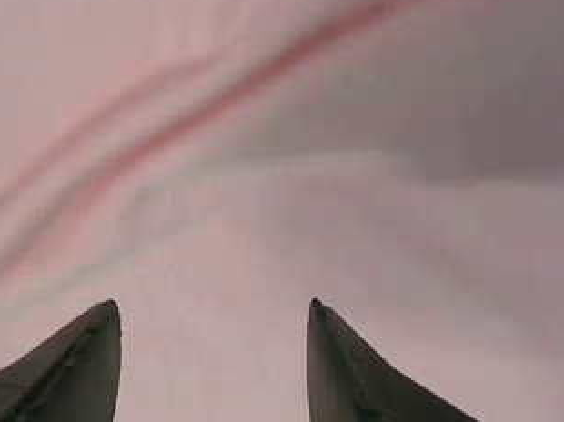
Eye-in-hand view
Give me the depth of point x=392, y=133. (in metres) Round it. 0.18
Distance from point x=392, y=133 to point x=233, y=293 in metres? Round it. 0.07
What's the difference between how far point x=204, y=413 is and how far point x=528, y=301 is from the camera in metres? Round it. 0.04
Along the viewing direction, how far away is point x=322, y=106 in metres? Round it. 0.18
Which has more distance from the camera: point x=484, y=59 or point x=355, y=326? point x=355, y=326
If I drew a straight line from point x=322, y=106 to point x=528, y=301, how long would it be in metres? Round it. 0.08
